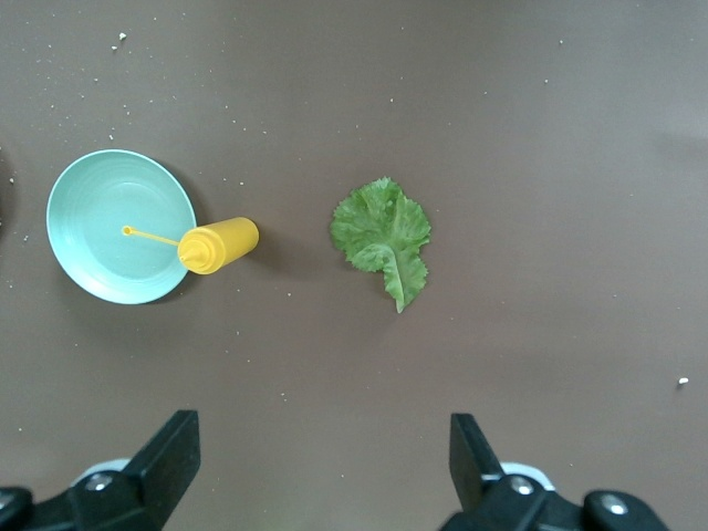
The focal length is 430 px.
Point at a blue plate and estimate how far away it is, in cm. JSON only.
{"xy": [108, 190], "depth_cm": 55.5}
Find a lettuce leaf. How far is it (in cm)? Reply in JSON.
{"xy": [379, 227], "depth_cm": 54.4}
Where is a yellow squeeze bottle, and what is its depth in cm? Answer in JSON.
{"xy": [212, 246], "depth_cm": 41.5}
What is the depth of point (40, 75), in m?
0.537
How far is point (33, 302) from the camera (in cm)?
59.6
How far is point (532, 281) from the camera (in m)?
0.556
